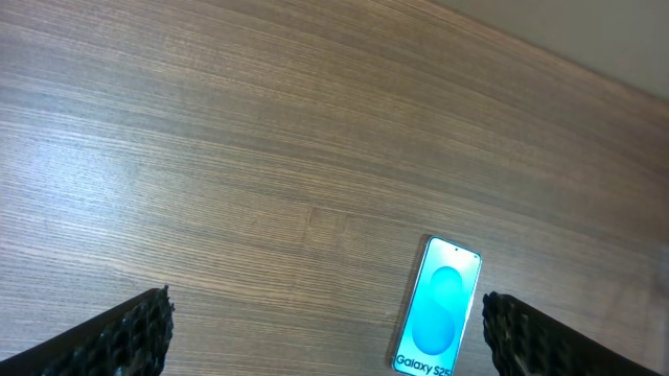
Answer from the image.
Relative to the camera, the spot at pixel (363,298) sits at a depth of 35 centimeters.
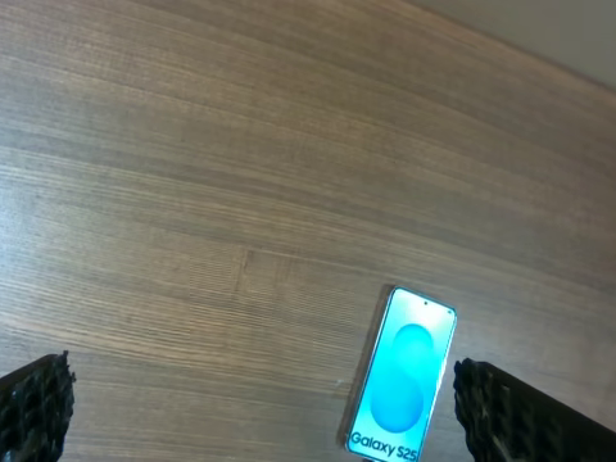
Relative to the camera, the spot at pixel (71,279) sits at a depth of 30 centimeters.
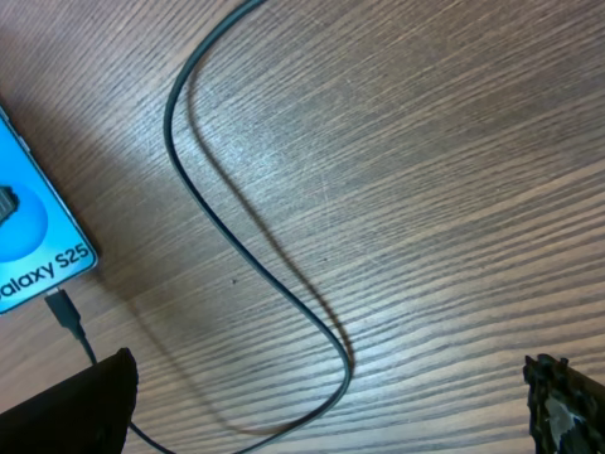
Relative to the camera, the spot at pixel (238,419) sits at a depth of 30 centimeters.
